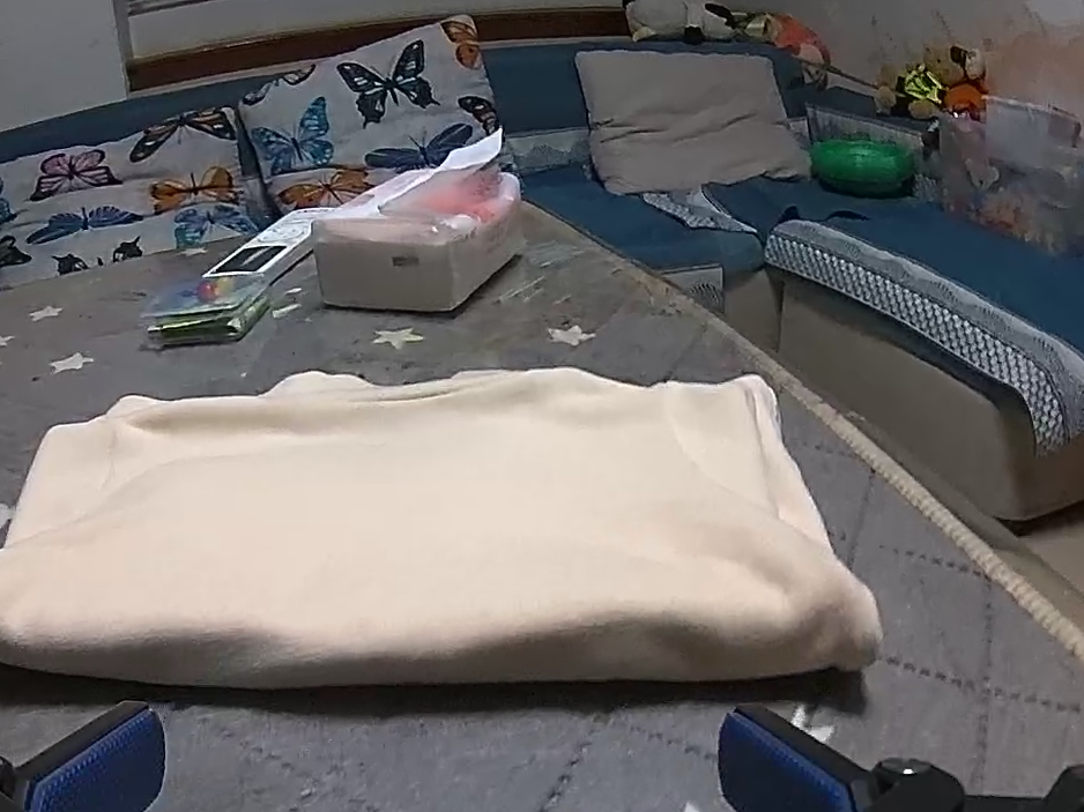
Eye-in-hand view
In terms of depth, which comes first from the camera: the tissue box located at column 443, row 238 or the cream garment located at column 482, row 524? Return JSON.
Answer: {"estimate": "cream garment"}
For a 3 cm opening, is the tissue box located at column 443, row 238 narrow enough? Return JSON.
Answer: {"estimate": false}
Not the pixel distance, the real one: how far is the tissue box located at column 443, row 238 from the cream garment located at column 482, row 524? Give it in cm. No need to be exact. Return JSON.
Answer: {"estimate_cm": 24}
